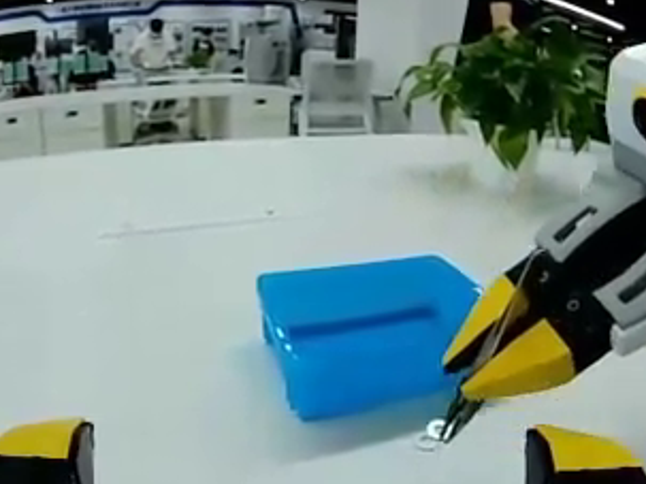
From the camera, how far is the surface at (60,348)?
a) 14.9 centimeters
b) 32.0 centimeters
b) 32.0 centimeters
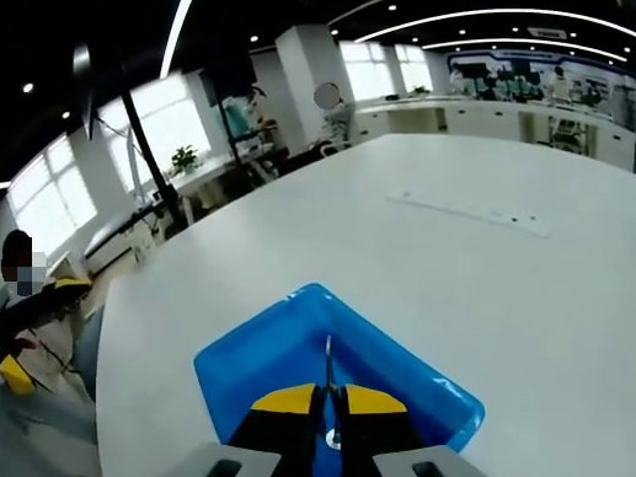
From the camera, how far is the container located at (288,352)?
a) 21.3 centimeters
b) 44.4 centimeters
a) 21.3 centimeters
